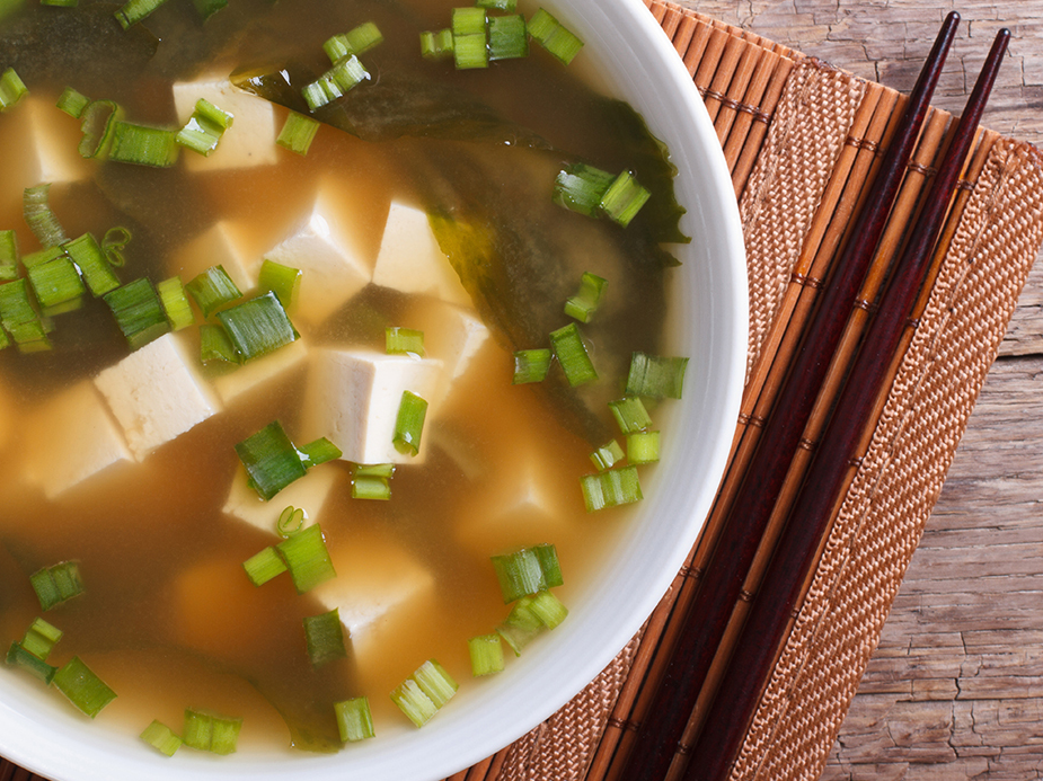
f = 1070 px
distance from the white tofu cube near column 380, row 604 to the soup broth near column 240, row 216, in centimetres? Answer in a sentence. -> They're about 6.7 cm apart.
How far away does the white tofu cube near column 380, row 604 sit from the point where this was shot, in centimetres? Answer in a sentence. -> The white tofu cube near column 380, row 604 sits about 17.5 cm away.
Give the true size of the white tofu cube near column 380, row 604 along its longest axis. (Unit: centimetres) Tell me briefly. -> Estimated 2.5 cm.
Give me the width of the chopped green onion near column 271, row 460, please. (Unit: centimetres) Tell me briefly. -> About 1.0 cm across.
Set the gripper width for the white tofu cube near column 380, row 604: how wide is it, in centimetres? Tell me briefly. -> Probably around 1.7 cm.
